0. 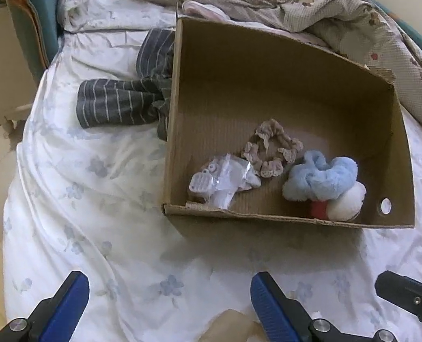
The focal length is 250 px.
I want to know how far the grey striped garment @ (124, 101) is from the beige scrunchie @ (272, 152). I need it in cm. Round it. About 20 centimeters.
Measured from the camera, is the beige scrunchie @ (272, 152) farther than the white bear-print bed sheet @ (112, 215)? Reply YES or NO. YES.
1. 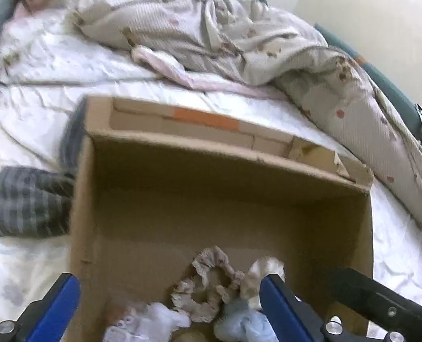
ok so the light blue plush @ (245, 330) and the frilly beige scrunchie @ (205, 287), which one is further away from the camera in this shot The frilly beige scrunchie.
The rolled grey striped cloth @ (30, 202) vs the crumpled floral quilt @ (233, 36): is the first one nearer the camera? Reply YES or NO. YES.
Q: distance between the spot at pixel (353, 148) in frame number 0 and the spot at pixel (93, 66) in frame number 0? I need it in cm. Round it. About 46 centimeters.
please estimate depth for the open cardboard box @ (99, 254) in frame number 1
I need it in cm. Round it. About 21 centimeters.
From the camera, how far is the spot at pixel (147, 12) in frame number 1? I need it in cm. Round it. About 56 centimeters.
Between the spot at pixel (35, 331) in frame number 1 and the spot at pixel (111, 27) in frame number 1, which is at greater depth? The spot at pixel (111, 27) in frame number 1.
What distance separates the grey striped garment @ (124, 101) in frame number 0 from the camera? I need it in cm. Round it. About 31 centimeters.
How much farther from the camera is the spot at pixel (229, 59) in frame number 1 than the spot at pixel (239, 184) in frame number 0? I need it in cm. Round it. 39 centimeters.
